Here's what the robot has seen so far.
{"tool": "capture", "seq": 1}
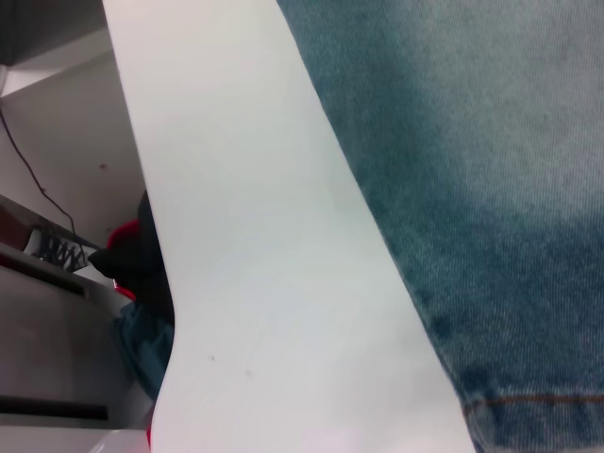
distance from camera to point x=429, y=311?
22.6 cm
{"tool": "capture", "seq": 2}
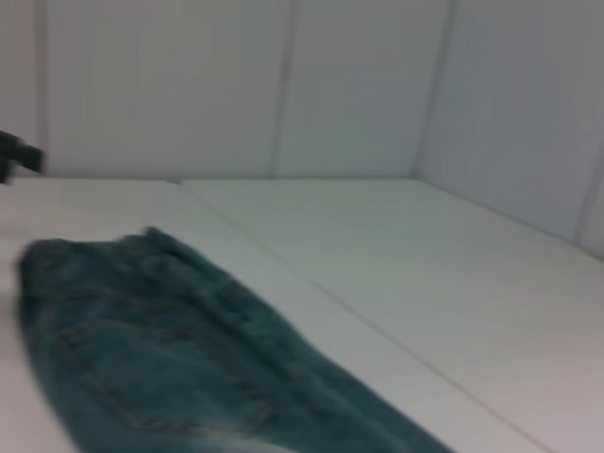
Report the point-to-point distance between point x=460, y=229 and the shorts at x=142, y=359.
69.9 cm
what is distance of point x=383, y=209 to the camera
105.1 cm
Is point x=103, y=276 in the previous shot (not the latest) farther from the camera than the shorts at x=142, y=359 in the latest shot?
yes
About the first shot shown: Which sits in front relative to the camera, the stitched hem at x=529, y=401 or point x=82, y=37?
the stitched hem at x=529, y=401
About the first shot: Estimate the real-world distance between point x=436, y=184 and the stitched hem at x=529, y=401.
9.3 cm
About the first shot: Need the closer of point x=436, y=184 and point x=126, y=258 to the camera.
point x=436, y=184
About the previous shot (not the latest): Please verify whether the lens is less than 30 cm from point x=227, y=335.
yes
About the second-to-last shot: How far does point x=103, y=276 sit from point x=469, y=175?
62.4 cm
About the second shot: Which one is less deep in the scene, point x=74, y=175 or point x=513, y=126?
point x=74, y=175
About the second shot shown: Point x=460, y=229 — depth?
101.3 cm
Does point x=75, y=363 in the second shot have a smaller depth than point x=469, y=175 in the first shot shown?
no
